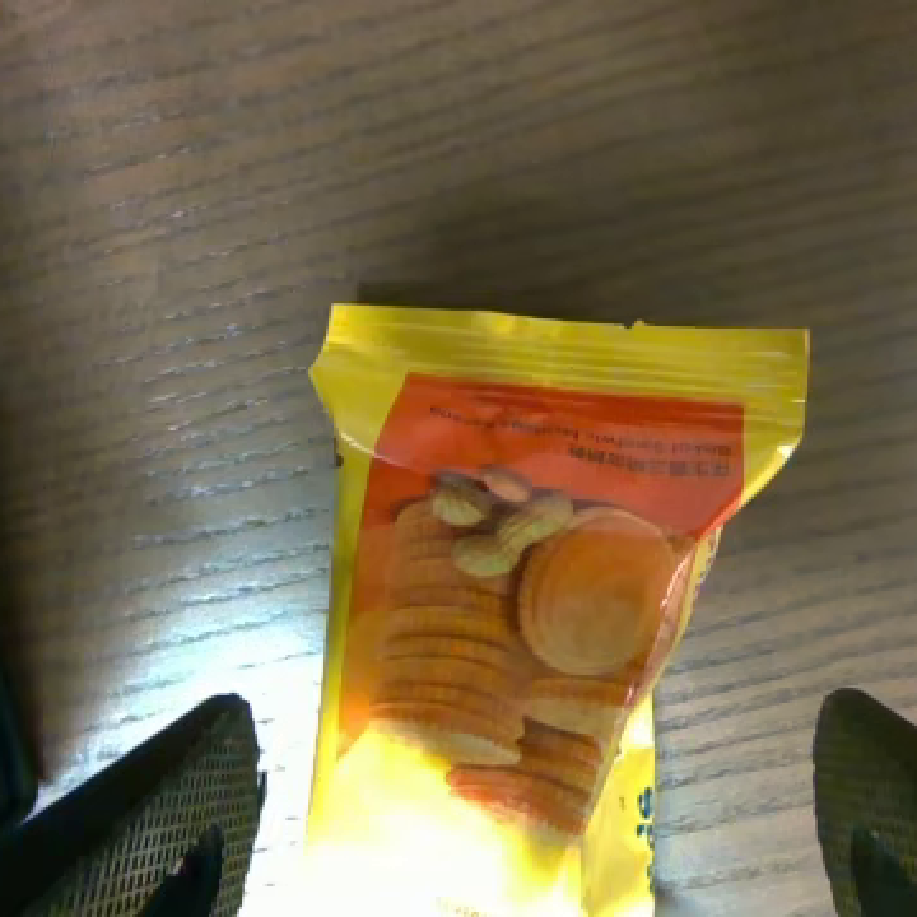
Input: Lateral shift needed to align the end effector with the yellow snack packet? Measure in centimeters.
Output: right 0.4 cm
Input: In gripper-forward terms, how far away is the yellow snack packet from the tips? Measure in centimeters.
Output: 1.4 cm
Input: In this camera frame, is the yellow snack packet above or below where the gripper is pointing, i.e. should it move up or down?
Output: up
